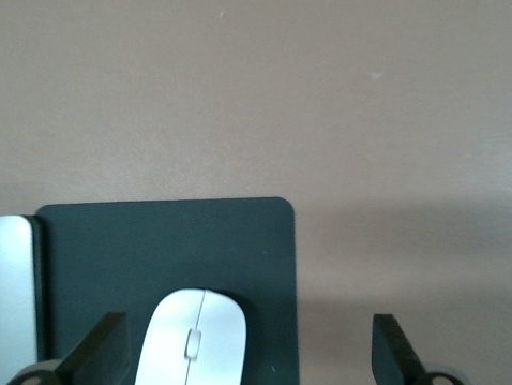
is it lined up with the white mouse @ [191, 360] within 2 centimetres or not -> No.
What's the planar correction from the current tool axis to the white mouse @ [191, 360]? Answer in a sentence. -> Move the gripper 3.7 centimetres to the left and 4.3 centimetres down.
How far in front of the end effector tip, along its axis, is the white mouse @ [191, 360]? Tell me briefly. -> Roughly 6.1 centimetres ahead of the tips.
